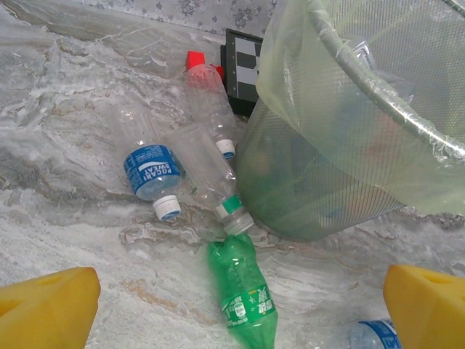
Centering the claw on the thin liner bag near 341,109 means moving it 7.4 centimeters to the right and 2.6 centimeters up.
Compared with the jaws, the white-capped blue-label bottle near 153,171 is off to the left.
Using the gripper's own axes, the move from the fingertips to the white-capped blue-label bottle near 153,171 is 10.5 centimeters to the left, 7.5 centimeters down and 24.8 centimeters forward.
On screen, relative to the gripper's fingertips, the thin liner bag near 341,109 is higher.
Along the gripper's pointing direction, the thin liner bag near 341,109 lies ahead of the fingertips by 13.9 centimeters.
